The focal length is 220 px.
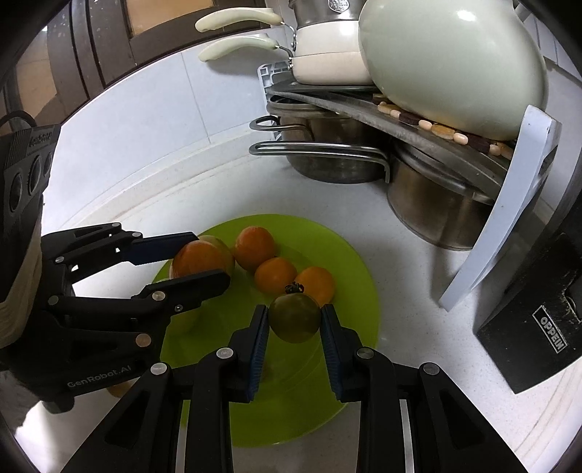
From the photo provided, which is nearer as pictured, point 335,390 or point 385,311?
point 335,390

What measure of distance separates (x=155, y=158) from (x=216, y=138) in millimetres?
127

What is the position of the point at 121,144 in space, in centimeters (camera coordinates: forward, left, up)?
(28.9, 32.2, 19.6)

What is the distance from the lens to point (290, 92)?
0.231 m

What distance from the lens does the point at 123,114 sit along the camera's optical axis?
25.4 cm

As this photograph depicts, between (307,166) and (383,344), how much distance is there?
0.241 m

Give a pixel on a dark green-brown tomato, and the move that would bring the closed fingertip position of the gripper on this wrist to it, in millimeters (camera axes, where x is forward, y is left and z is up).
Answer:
(295, 318), offset (-22, 1, 3)

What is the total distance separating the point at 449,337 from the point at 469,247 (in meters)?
0.103

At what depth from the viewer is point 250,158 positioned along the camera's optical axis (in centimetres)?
39.4

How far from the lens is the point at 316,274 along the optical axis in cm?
16.6

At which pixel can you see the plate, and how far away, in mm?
(349, 262), 186 mm

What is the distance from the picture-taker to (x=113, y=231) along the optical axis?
0.127 metres

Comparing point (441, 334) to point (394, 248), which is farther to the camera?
point (394, 248)

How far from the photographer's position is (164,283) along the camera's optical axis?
10.2 centimetres

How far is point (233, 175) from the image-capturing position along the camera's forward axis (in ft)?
1.181

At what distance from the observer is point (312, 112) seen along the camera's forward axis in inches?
8.45

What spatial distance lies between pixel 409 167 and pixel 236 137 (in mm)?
321

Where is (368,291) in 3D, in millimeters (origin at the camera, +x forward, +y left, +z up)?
(165, -57, -32)

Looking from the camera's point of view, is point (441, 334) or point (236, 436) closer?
point (236, 436)
